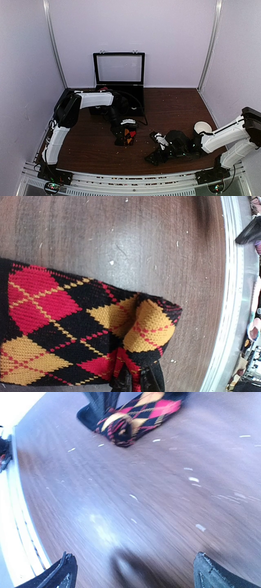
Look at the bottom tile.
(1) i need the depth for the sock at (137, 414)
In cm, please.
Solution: The depth is 16.3 centimetres.
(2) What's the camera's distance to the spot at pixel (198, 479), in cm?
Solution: It's about 12.1 centimetres away.
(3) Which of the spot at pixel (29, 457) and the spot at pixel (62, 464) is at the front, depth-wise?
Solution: The closer one is the spot at pixel (62, 464).
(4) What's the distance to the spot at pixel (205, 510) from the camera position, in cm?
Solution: 11.0 centimetres or so.
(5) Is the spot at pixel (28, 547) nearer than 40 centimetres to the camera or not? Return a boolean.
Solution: True
